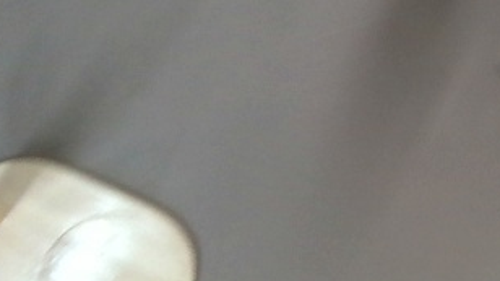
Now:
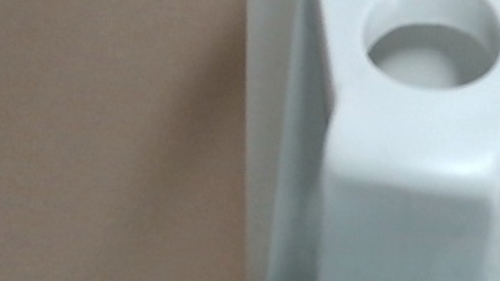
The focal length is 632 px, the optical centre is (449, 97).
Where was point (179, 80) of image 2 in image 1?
out of view
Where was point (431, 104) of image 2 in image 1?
out of view
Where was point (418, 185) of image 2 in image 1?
out of view
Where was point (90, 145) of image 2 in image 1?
out of view
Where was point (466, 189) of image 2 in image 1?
out of view
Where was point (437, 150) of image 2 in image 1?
out of view
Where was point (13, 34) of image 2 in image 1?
out of view
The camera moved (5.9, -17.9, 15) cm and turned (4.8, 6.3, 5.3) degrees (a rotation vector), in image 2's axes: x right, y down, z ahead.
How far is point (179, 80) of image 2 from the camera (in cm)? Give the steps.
Same point in image 1: out of view, so can't triangulate
Depth by eye ~ 49.4 cm
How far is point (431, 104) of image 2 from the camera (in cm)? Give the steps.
Same point in image 1: out of view, so can't triangulate
Depth by eye ~ 7.6 cm
